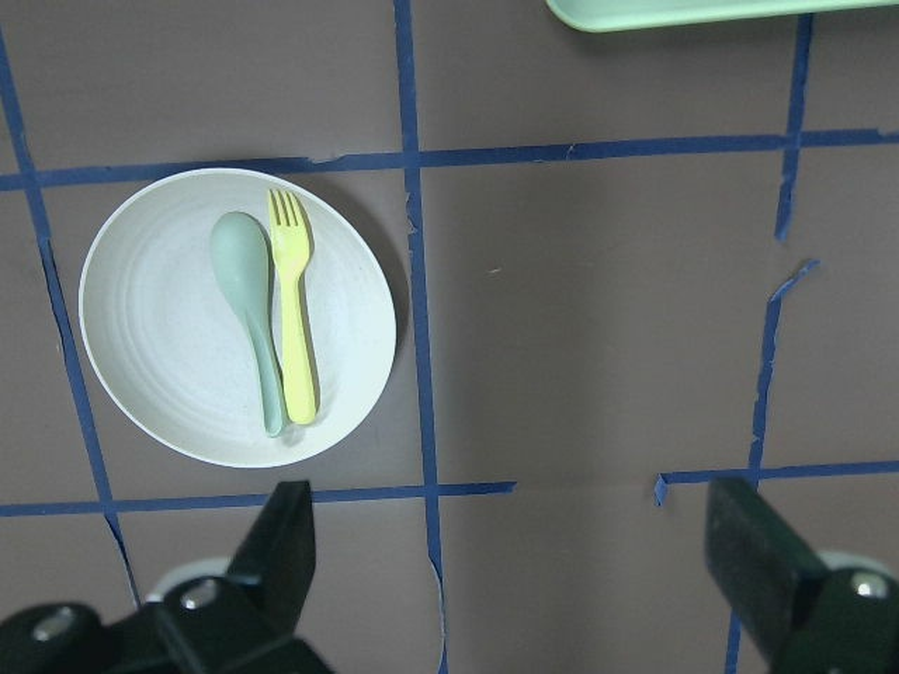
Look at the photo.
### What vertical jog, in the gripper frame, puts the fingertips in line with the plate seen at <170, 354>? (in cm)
Move the gripper 3.4 cm down.

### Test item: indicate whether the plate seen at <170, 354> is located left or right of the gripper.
Left, I think.

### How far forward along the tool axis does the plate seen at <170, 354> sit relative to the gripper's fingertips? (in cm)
Approximately 28.1 cm.

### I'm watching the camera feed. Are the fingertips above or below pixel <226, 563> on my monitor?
In the picture, the fingertips are above pixel <226, 563>.

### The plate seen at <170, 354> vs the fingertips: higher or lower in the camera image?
The plate seen at <170, 354> is higher in the camera image.

